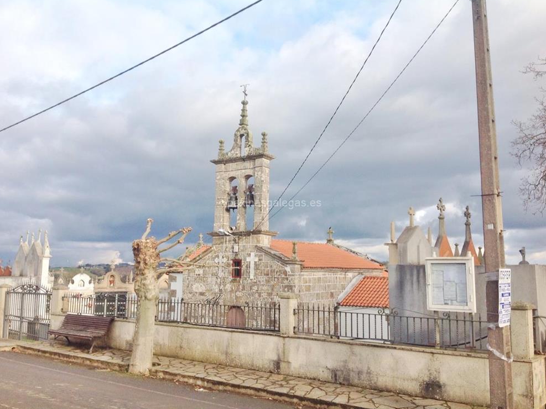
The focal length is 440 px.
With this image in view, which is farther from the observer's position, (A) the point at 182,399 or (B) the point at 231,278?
(B) the point at 231,278

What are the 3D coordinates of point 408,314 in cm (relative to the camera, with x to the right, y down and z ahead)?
(310, 251, 1006)

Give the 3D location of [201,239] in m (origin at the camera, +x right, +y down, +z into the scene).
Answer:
(-4.27, 2.09, 26.13)

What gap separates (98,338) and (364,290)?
39.4 feet

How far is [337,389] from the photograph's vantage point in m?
9.29

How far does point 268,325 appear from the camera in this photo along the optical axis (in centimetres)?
1818

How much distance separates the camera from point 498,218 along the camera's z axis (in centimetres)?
592

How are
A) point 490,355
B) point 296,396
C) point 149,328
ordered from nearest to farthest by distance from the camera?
point 490,355, point 296,396, point 149,328

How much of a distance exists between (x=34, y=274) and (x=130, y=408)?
21496 millimetres

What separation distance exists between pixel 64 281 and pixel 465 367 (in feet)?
83.6

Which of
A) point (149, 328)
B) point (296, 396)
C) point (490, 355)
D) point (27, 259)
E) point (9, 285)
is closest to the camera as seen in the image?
point (490, 355)

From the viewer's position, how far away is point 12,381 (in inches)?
399

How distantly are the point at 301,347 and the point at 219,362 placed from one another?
8.48 feet

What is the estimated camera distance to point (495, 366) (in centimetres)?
570

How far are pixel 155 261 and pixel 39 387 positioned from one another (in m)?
3.87

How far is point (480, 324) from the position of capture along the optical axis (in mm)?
8547

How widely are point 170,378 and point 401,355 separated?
554cm

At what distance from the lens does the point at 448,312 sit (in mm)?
9205

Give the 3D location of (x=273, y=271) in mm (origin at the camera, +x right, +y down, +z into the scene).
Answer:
(1, 2781, 18194)

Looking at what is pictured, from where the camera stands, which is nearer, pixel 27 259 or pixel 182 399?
pixel 182 399

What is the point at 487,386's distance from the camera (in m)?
7.97

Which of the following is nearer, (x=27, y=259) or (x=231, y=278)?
(x=231, y=278)

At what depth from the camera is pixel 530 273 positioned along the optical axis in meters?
8.64
